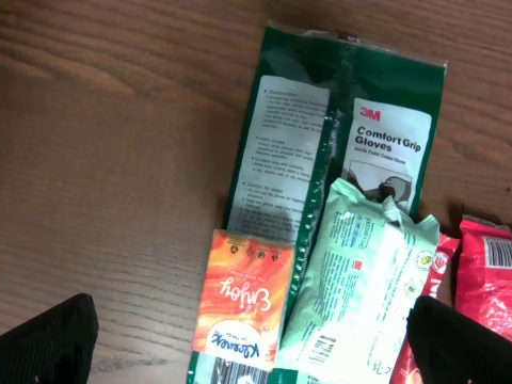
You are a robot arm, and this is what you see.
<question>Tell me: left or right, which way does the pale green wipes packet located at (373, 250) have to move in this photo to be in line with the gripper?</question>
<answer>left</answer>
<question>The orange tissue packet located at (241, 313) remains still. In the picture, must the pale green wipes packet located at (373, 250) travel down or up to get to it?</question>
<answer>down</answer>
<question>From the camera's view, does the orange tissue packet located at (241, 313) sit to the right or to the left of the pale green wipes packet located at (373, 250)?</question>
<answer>left</answer>
